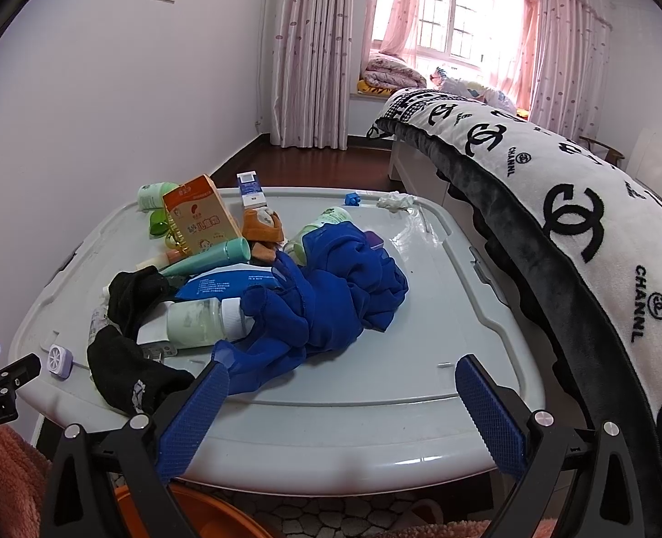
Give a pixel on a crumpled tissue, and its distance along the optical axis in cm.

395,201, 43.8 cm

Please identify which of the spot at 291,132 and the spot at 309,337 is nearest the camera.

The spot at 309,337 is closer to the camera.

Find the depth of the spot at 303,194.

I'd estimate 47.4 cm.

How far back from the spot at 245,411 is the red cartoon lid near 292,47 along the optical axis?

I can't find the red cartoon lid in this picture.

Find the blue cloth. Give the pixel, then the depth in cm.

330,286, 21.9 cm

